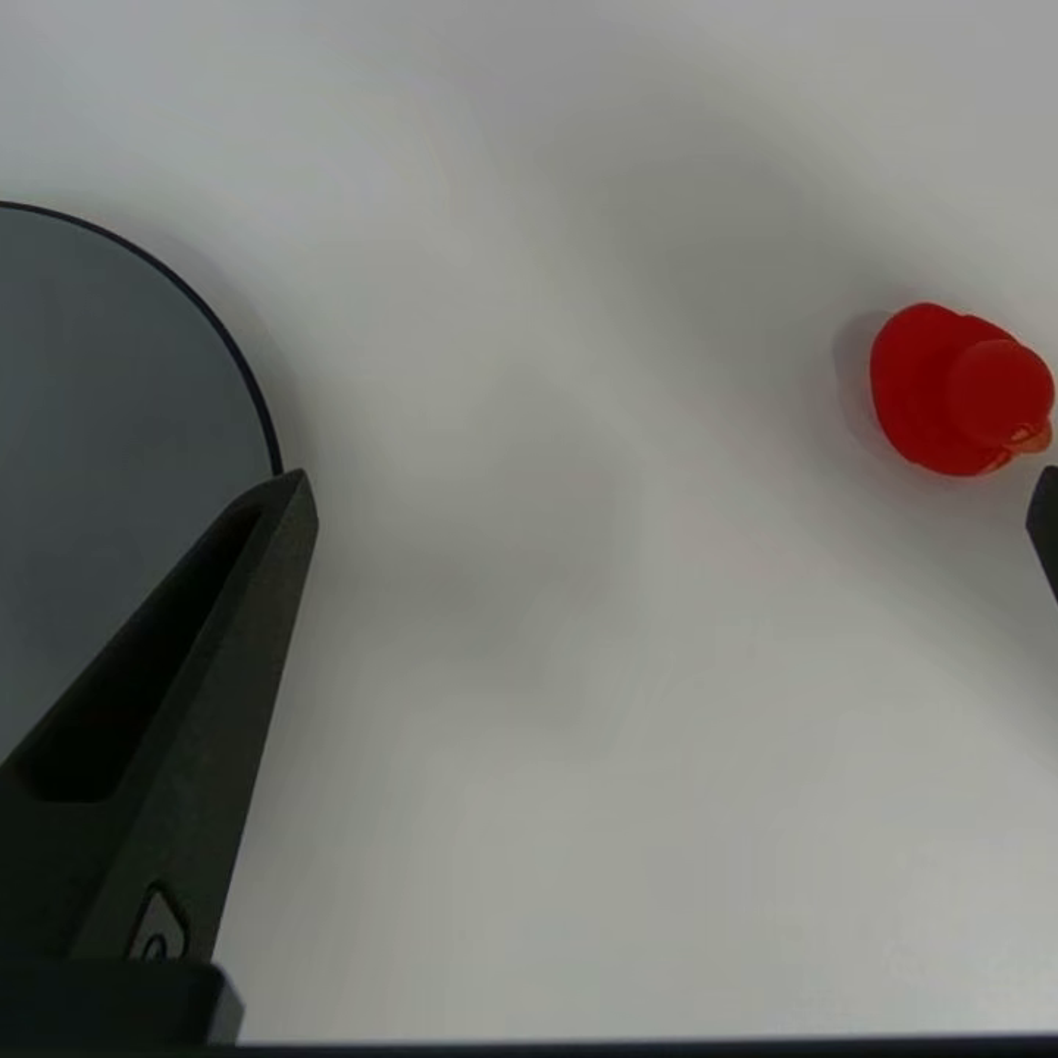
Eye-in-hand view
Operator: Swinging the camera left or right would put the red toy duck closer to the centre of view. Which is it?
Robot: Right
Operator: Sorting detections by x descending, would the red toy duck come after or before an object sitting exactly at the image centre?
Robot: Before
